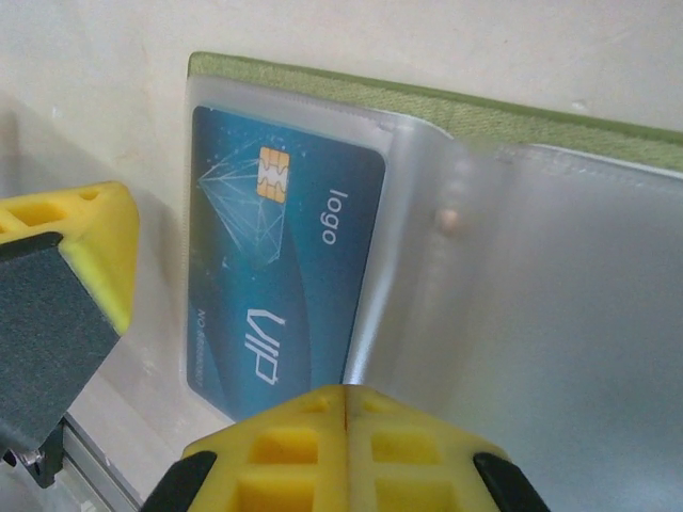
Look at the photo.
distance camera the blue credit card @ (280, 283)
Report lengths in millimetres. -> 98
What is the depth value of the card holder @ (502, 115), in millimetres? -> 75
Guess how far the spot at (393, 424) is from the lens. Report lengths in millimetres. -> 73
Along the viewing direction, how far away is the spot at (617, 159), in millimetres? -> 67
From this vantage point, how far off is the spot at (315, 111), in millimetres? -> 86
